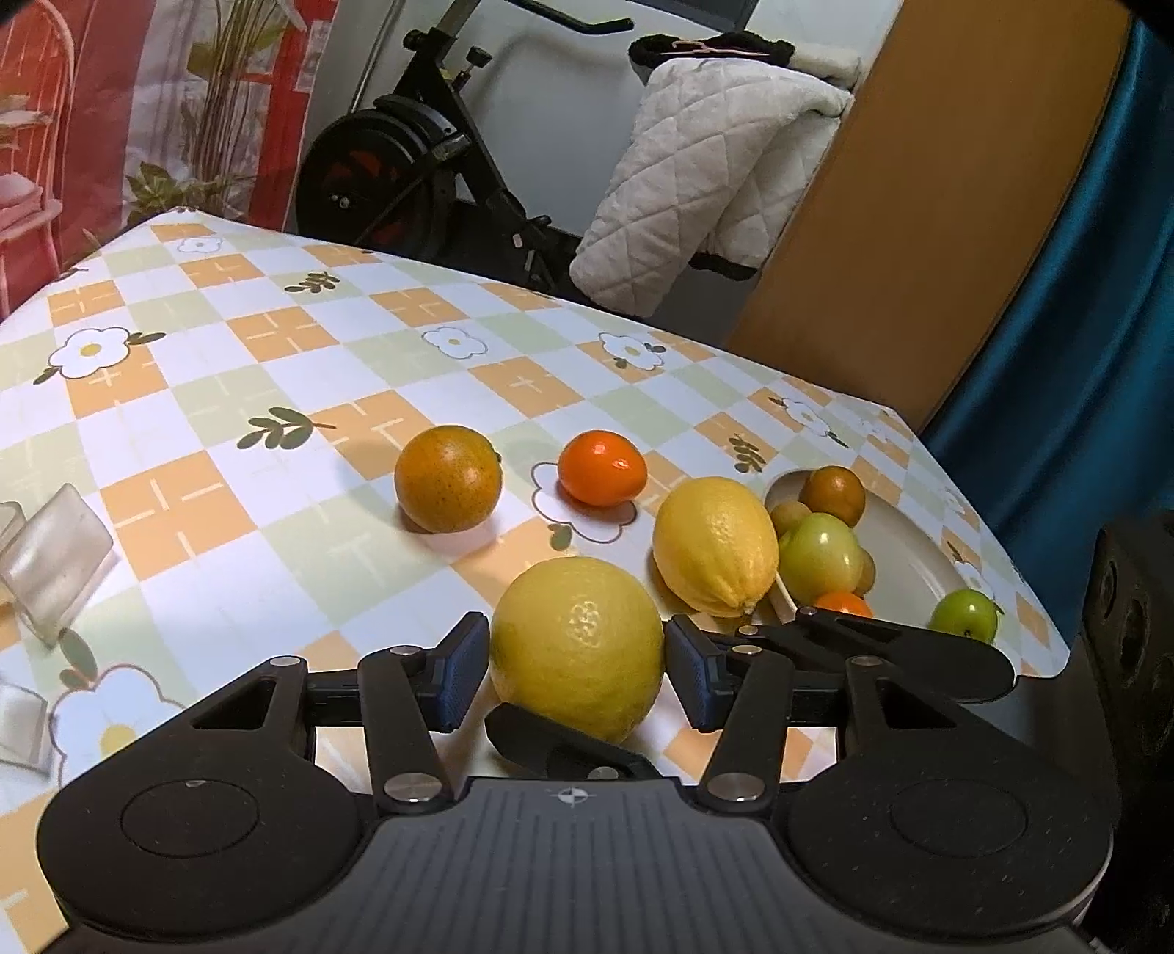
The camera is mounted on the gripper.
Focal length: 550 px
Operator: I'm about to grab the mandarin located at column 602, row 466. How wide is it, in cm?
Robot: 4
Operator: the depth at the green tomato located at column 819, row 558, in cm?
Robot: 25
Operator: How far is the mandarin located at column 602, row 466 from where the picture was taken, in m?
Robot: 0.26
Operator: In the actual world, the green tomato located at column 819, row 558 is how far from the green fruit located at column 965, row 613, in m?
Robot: 0.12
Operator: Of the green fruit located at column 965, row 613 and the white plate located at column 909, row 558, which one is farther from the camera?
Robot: white plate
